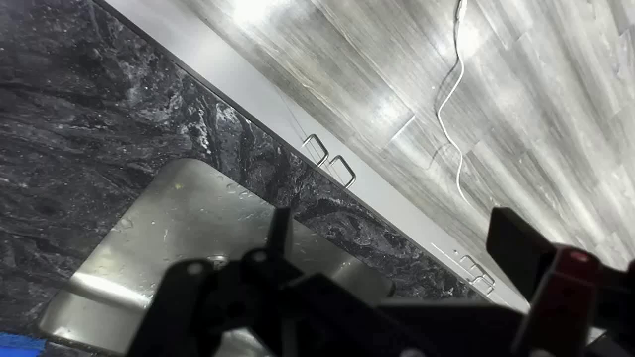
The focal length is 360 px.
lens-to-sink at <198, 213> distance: 70 centimeters.
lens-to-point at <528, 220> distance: 214 centimeters.
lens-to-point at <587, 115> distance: 186 centimeters.
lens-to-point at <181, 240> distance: 72 centimeters.
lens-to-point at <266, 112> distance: 72 centimeters.
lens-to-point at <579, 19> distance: 157 centimeters.
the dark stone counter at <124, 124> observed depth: 45 centimeters.
